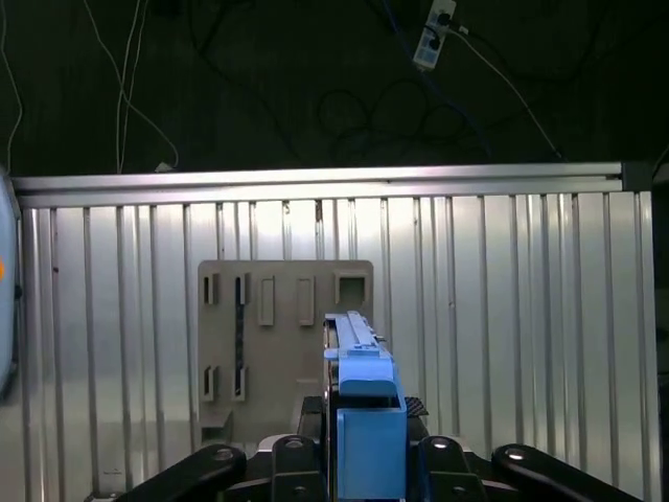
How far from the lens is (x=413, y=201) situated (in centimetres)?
51.0

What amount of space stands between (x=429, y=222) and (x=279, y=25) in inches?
44.50

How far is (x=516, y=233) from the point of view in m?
0.512

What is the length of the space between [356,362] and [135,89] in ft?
4.870

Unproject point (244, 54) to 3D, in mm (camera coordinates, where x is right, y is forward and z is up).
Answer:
(-288, 1338, 657)

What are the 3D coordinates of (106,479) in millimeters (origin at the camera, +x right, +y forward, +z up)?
(-274, 495, -269)

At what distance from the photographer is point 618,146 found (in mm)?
1374

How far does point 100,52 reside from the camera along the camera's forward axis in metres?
1.337

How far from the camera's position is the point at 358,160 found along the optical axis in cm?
134.4

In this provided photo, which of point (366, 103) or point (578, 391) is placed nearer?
point (578, 391)

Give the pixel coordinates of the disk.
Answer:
[358,346]

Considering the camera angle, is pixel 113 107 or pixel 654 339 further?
pixel 113 107

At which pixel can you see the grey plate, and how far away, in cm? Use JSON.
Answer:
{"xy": [277, 315], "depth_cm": 49.1}

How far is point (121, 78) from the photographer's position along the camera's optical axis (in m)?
1.336

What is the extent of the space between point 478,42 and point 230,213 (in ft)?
4.058

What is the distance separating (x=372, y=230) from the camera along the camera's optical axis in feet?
1.663

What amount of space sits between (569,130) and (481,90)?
12.74 inches

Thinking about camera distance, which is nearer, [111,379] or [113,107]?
[111,379]

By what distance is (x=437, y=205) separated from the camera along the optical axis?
1.671 feet
